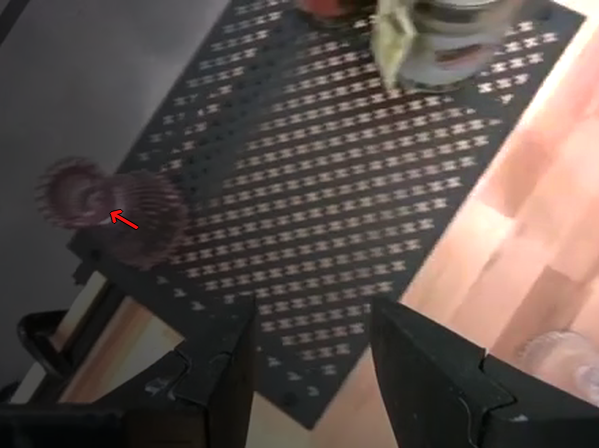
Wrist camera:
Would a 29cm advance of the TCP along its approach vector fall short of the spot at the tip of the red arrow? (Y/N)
N.

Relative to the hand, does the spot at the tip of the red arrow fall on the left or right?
With the gripper as reference, the spot at the tip of the red arrow sits to the left.

